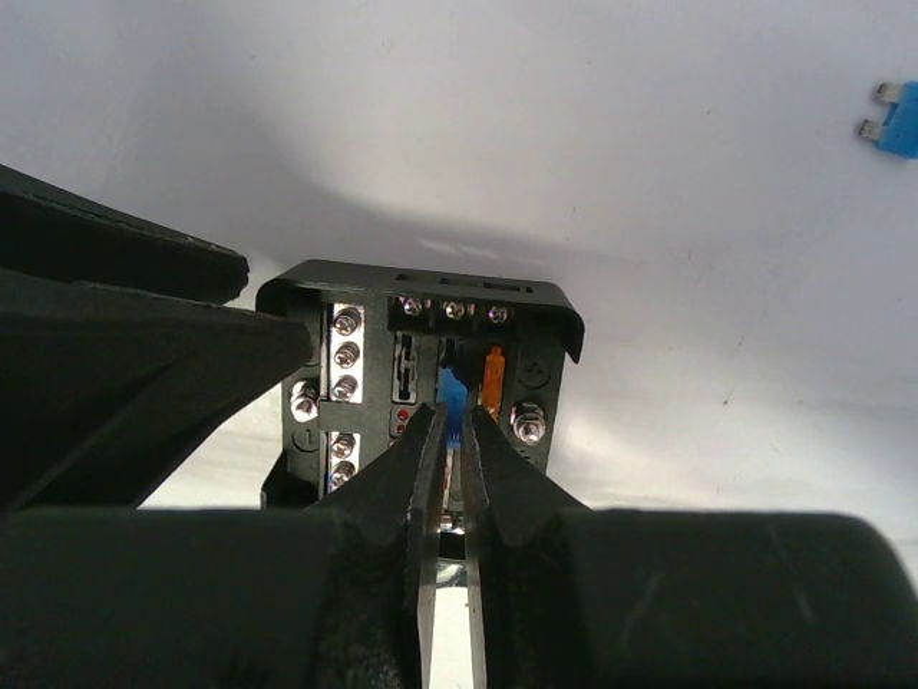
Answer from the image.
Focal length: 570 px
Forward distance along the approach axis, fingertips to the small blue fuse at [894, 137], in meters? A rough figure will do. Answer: About 0.07 m, forward only.
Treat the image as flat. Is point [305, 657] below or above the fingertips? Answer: Point [305, 657] appears below the fingertips in the image.
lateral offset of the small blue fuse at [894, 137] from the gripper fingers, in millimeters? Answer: 129 mm to the right or so.
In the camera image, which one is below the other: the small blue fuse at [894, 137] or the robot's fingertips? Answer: In the camera image, the robot's fingertips are below the small blue fuse at [894, 137].
